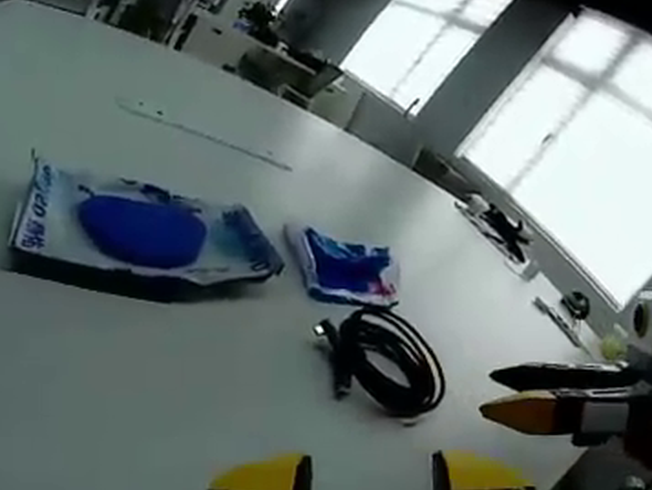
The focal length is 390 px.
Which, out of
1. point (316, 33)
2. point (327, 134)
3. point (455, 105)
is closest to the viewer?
point (327, 134)

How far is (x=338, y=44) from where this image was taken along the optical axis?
4.718 meters

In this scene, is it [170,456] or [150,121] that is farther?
[150,121]

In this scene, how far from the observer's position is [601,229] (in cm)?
197.6

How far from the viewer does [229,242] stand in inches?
12.79

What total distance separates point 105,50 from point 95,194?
549 millimetres

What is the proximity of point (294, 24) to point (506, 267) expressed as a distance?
5.977m

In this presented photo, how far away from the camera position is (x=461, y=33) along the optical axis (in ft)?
10.797

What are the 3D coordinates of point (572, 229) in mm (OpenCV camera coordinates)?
(1586, -138, 2136)

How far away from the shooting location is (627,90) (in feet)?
6.385

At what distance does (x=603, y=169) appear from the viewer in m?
2.030

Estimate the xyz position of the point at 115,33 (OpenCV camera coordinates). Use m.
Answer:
(-0.528, -0.526, 0.741)

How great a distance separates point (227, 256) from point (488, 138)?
297.2 cm

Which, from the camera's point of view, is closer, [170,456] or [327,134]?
[170,456]

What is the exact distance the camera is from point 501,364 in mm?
490

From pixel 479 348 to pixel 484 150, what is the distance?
105.87 inches

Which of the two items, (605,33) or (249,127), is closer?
(249,127)

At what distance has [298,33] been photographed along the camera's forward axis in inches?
217.24

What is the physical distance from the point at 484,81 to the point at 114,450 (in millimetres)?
3472

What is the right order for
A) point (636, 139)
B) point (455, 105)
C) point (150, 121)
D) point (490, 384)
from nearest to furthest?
point (490, 384), point (150, 121), point (636, 139), point (455, 105)

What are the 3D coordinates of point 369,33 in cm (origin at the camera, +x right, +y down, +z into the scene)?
(47.6, -270.8, 438.1)

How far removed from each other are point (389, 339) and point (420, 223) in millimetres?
541

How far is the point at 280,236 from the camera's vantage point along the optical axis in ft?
1.365
